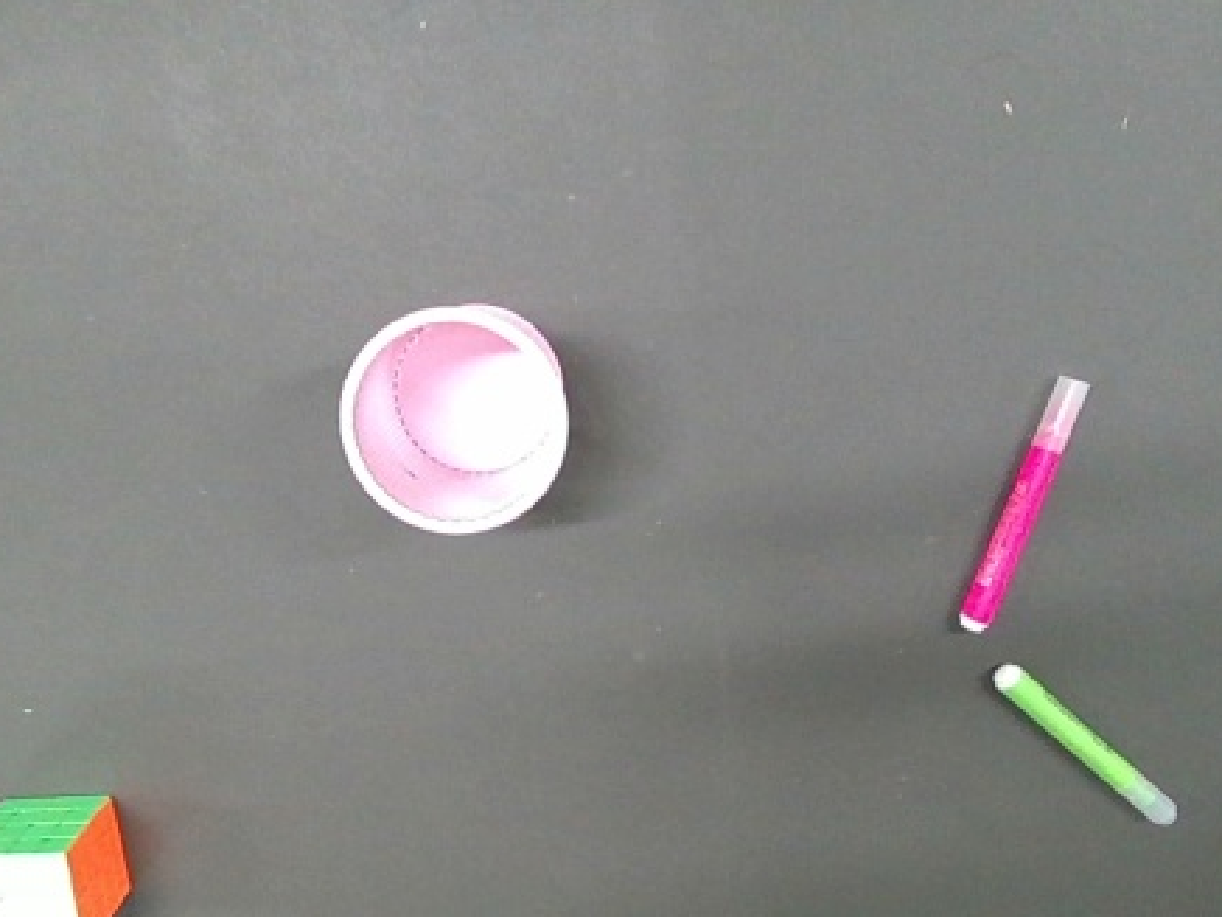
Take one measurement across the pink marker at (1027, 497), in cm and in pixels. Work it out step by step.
Physical size ≈ 13.1 cm
Opposite edges: (972, 629), (1076, 381)
Size in pixels = √((1076 − 972)² + (629 − 381)²) = 269 px
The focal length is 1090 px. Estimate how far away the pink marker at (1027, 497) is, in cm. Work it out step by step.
Distance from the camera = focal length × physical size / size in pixels = 1090 × 13.1 / 269 = 53.1 cm
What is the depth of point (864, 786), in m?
0.588
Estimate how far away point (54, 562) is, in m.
0.544
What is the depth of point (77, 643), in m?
0.557
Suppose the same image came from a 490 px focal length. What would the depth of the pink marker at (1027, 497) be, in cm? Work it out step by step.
Distance from the camera = focal length × physical size / size in pixels = 490 × 13.1 / 269 = 23.9 cm
